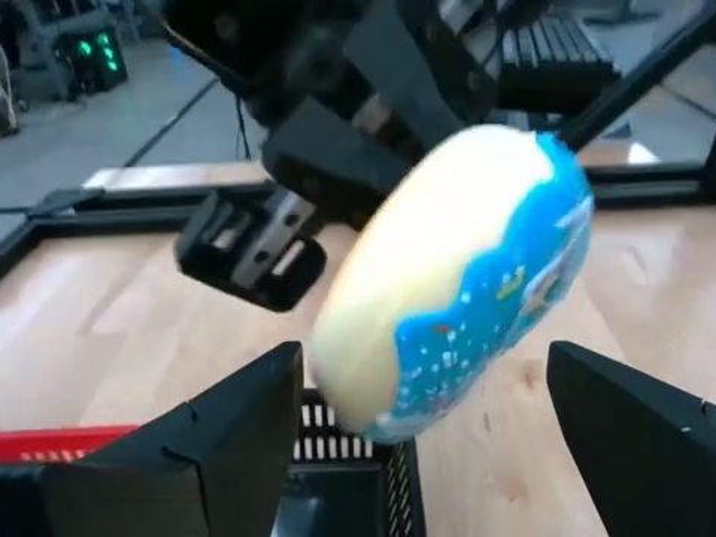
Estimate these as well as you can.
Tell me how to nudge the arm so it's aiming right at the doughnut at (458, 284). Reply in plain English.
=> Needs 0.3 centimetres to the right and 2.7 centimetres up to point at the doughnut at (458, 284).
